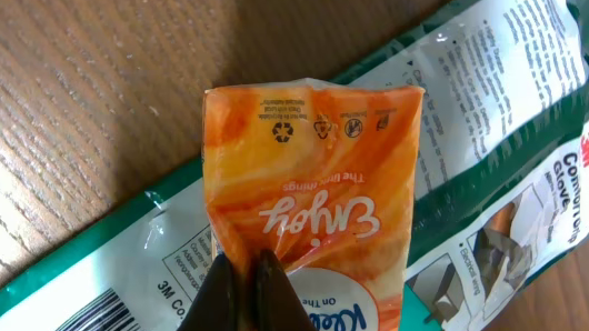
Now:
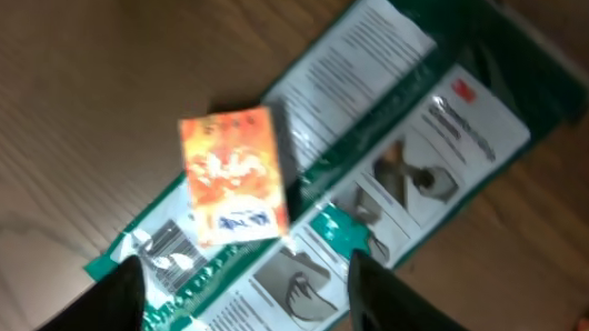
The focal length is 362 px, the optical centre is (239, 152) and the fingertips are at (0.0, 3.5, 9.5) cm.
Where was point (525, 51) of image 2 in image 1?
out of view
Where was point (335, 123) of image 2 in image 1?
[452, 158]
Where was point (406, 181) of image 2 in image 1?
[503, 263]
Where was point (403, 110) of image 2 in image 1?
[535, 161]
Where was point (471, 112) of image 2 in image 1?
[584, 180]
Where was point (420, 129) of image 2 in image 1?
[539, 191]
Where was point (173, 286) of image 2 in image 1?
out of view
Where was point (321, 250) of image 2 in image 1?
out of view
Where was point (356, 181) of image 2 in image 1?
[450, 256]
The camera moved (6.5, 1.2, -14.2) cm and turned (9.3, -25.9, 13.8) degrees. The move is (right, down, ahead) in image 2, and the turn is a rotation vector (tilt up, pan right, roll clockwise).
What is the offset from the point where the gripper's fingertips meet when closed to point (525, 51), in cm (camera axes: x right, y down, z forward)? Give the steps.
Same point in image 1: out of view, so can't triangulate
Estimated depth ≈ 21.7 cm
Right of the camera ≈ 17.4 cm
Down from the camera ≈ -6.2 cm
Offset = (right, down, depth) − fingertips = (17.4, -6.2, 21.7) − (0.0, 3.5, 9.5) = (17.4, -9.7, 12.2) cm
Between the fingers? no
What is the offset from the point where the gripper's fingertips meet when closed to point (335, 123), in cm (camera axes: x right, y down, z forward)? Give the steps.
Same point in image 1: (452, 158)
Lens distortion: small
Without the rotation = (452, 158) rotated by (-9.3, 25.9, -13.8) degrees = (784, 130)
Parallax in x = 784 − 335 = 449 px
Pixels from centre = 784 − 239 = 545 px
Depth = (focal length × move right − pixels from centre × move ahead) ÷ parallax = (362 × 6.5 − 545 × (-14.2)) ÷ 449 = (2353 − (-7739)) ÷ 449 = 10092 ÷ 449 = 22.5 cm
Right of the camera = (x − centre x) × depth ÷ focal length = (335 − 239) × 22.5 ÷ 362 = 6.0 cm
Down from the camera = (y − centre y) × depth ÷ focal length = (123 − 152) × 22.5 ÷ 362 = -1.8 cm
Offset = (right, down, depth) − fingertips = (6.0, -1.8, 22.5) − (0.0, 3.5, 9.5) = (6.0, -5.3, 13.0) cm
Between the fingers? no
